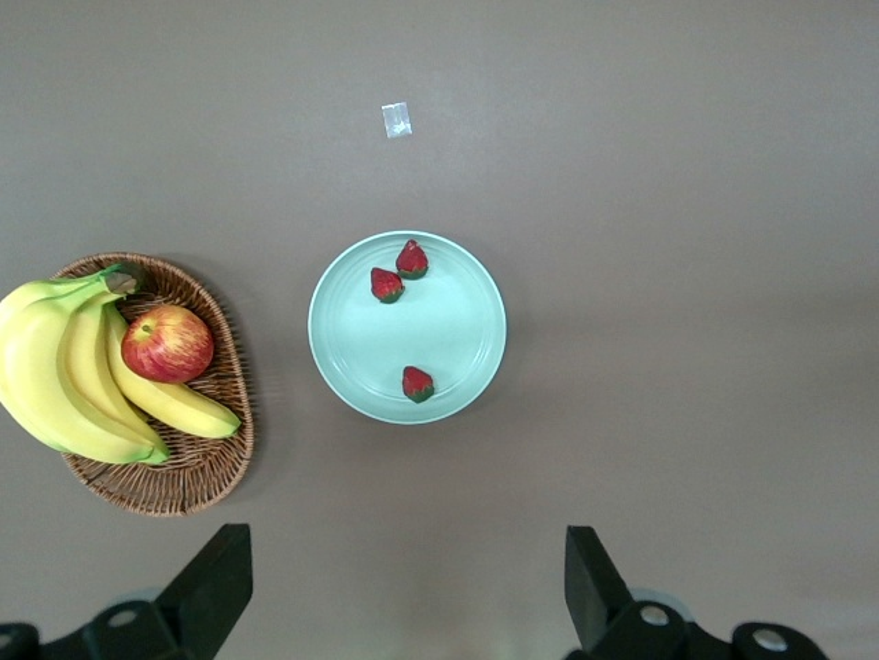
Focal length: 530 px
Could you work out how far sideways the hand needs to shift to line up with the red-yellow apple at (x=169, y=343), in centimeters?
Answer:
Roughly 24.1 centimeters left for the red-yellow apple at (x=169, y=343).
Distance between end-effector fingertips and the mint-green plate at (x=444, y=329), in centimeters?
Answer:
roughly 39.6 centimeters
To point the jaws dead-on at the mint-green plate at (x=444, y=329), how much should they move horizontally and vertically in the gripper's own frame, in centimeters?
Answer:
The sideways and vertical offset from the gripper's axis to the mint-green plate at (x=444, y=329) is 1.0 centimeters right and 3.5 centimeters up.
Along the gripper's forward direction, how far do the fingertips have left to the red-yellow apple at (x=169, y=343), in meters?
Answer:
The red-yellow apple at (x=169, y=343) is 0.323 meters ahead.
